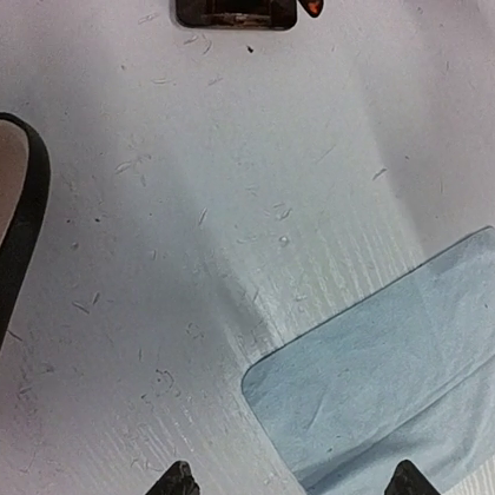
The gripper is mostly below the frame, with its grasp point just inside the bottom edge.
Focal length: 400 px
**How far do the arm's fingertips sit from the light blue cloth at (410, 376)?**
About 9.6 centimeters

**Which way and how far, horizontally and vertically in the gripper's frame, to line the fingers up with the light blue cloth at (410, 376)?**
5.2 centimeters right, 2.8 centimeters down

